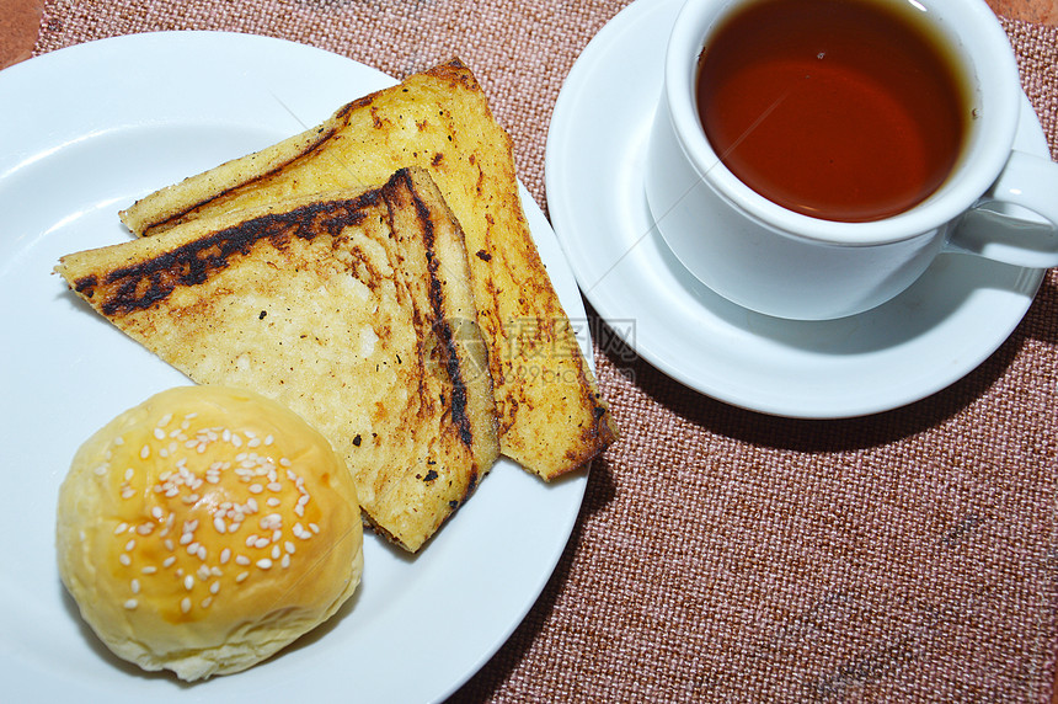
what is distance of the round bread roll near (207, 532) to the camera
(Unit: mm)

286 millimetres or so.

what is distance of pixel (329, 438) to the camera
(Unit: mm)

309 millimetres or so.

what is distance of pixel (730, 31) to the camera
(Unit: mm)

283 millimetres or so.

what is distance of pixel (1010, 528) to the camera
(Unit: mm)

344 millimetres or so.

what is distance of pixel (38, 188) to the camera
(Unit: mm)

328 millimetres or so.

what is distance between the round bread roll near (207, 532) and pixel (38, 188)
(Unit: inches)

Straight line: 4.8 inches.

